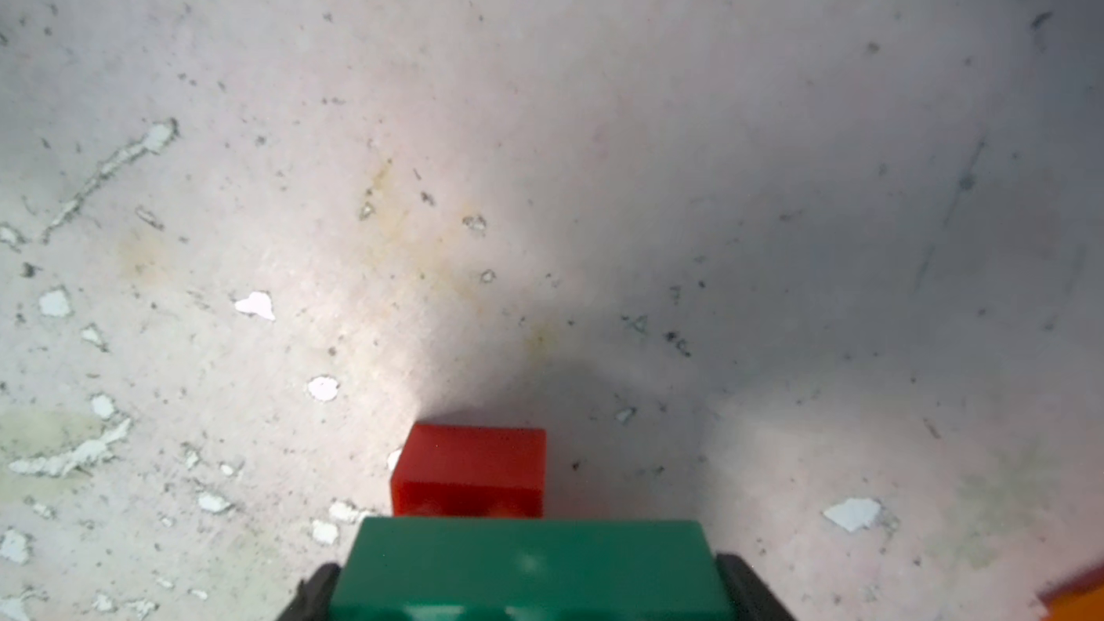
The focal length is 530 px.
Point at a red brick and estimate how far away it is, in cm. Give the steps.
Location: (472, 469)
Opposite edges: (394, 469), (545, 472)
Apparent span = √((545 - 394)² + (472 - 469)²) = 151 px
Physical span ≈ 3.2 cm
Depth = focal length · physical span / apparent span = 530 · 3.2 / 151 = 11.2 cm
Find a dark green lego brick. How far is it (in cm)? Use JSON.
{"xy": [531, 606], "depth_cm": 7.6}
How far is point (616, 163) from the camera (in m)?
0.107
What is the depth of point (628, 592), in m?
0.079
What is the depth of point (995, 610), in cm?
13.3
